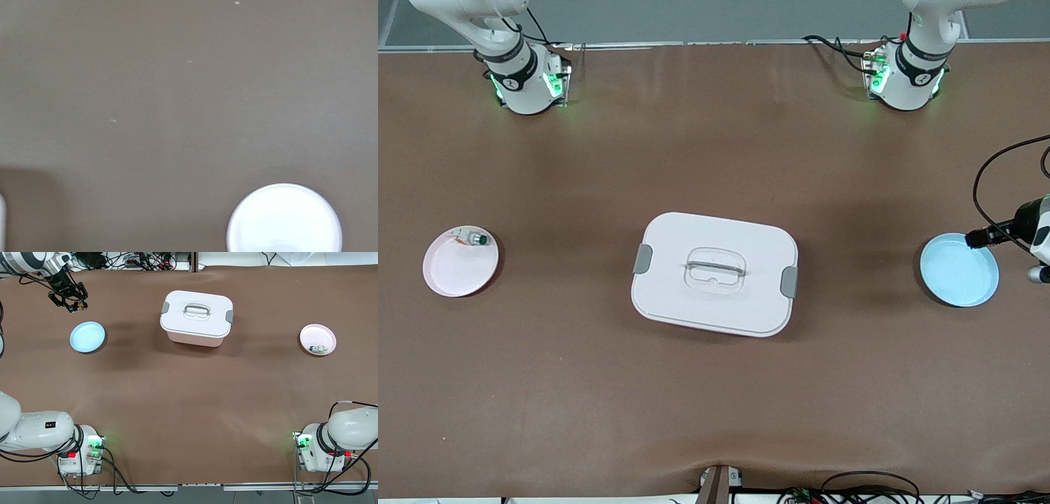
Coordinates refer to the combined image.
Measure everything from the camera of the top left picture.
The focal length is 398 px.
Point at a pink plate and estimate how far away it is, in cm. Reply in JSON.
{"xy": [283, 239], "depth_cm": 66.8}
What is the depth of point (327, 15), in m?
0.664
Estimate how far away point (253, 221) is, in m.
0.671
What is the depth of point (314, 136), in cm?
66.6
